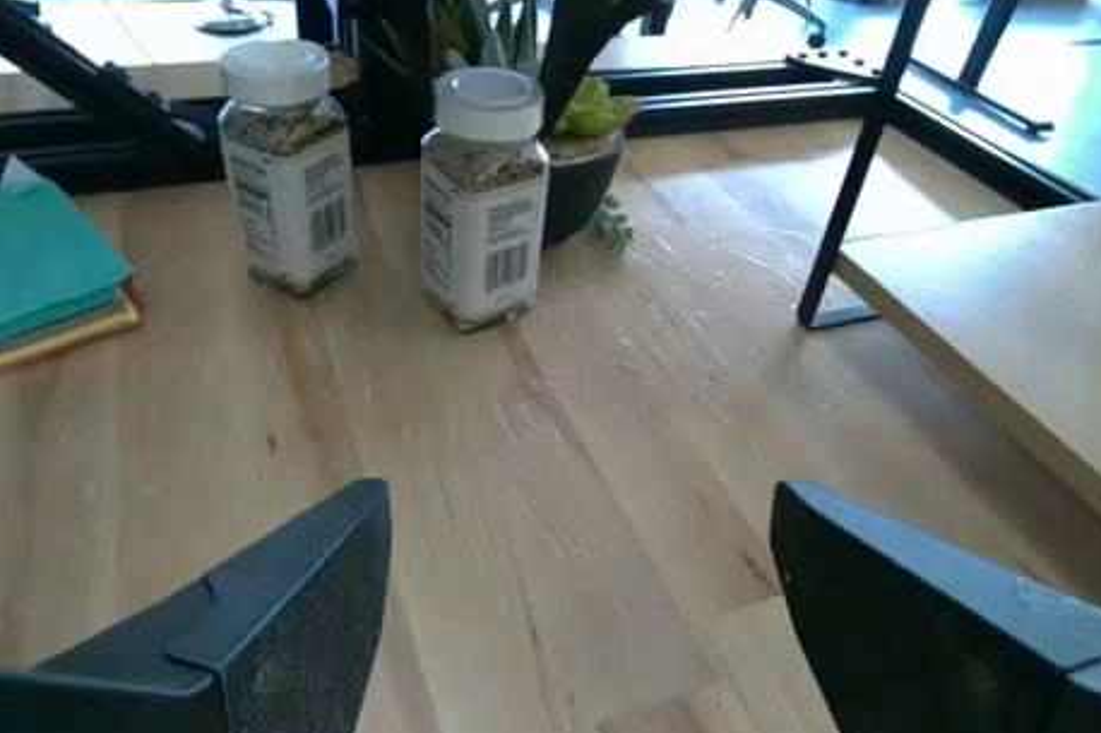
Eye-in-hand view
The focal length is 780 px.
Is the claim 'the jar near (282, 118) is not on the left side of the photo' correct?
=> no
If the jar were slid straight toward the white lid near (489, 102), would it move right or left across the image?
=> right
